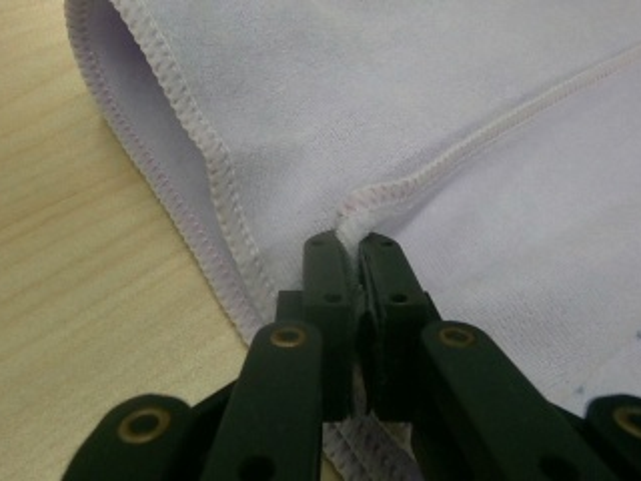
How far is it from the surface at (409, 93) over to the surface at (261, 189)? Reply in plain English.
Roughly 8.0 cm in a straight line.
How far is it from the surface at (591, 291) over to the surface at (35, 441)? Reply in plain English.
Roughly 15.2 cm in a straight line.
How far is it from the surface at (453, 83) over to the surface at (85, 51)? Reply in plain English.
Roughly 12.7 cm in a straight line.
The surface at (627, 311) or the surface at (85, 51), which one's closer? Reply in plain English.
Pretty sure it's the surface at (85, 51).
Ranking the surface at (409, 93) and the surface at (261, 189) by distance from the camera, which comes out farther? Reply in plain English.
That would be the surface at (409, 93).
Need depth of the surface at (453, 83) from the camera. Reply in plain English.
Approximately 16.8 cm.
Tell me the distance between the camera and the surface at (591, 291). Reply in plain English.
I'd estimate 13.3 cm.
